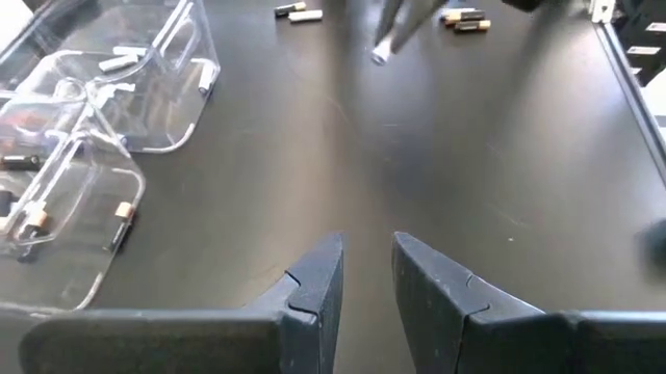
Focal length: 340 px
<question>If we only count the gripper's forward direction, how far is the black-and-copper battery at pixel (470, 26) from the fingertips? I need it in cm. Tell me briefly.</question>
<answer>Around 38.2 centimetres to go.</answer>
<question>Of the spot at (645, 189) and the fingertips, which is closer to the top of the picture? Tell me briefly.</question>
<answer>The spot at (645, 189) is closer to the top edge than the fingertips.</answer>
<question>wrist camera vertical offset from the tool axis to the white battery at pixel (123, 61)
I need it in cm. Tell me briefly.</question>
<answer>It's 6.4 centimetres up.</answer>
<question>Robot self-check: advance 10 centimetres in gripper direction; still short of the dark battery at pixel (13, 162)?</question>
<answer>Yes</answer>
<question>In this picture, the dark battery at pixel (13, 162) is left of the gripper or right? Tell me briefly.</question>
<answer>left</answer>
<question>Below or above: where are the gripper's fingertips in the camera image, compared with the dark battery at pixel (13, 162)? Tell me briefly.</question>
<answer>In the camera image, the gripper's fingertips are below the dark battery at pixel (13, 162).</answer>
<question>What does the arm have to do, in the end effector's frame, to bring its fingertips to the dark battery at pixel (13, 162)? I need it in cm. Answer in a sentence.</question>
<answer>Move the gripper 32.9 centimetres left, 3.1 centimetres down and 22.0 centimetres forward.</answer>
